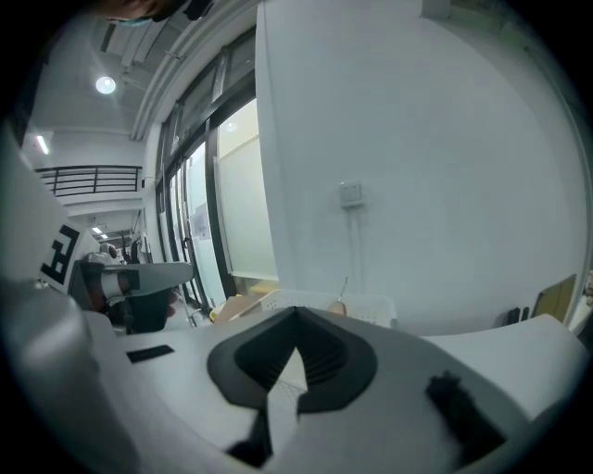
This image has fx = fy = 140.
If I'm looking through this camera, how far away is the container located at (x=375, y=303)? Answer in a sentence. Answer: Relative to the camera, the container located at (x=375, y=303) sits at a depth of 0.314 meters.
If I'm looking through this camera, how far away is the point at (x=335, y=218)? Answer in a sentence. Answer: Relative to the camera, the point at (x=335, y=218) sits at a depth of 0.517 meters.
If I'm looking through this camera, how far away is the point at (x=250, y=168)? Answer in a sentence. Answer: Relative to the camera, the point at (x=250, y=168) sits at a depth of 1.105 meters.
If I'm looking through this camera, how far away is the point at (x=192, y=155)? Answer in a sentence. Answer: Relative to the camera, the point at (x=192, y=155) sits at a depth of 1.511 meters.
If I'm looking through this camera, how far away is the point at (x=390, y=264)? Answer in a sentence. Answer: Relative to the camera, the point at (x=390, y=264) sits at a depth of 0.447 meters.
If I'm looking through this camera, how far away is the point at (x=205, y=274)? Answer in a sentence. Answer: Relative to the camera, the point at (x=205, y=274) sits at a depth of 1.694 meters.
